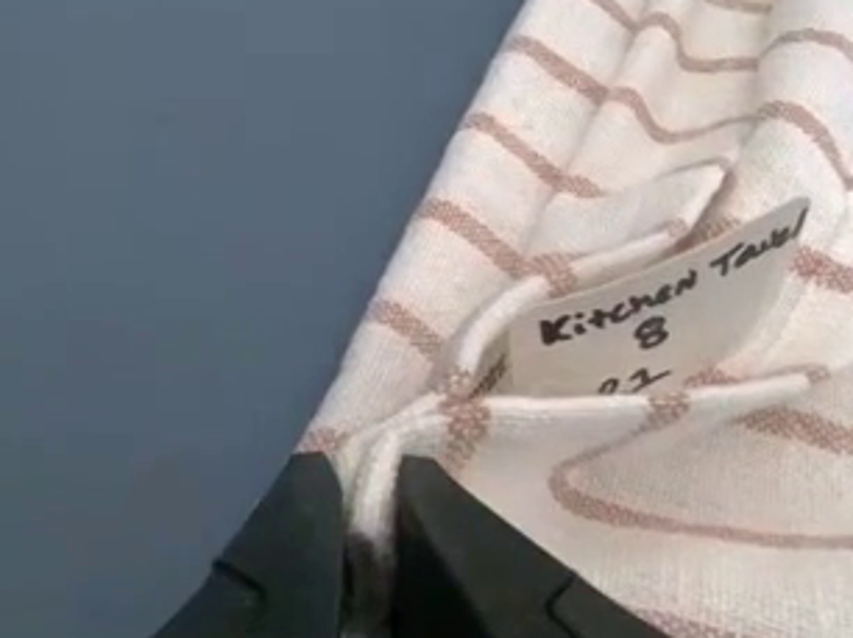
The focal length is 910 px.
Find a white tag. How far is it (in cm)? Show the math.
Location: (639, 332)
Opposite edges: (645, 271), (688, 374)
Apparent size = sqrt((688 - 645)^2 + (374 - 271)^2) = 112 px
Physical size: about 1.9 cm
Depth = focal length * physical size / apparent size = 910 * 1.9 / 112 = 15.4 cm
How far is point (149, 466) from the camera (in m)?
0.15
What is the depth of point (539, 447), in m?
0.13
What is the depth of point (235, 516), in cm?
14.7
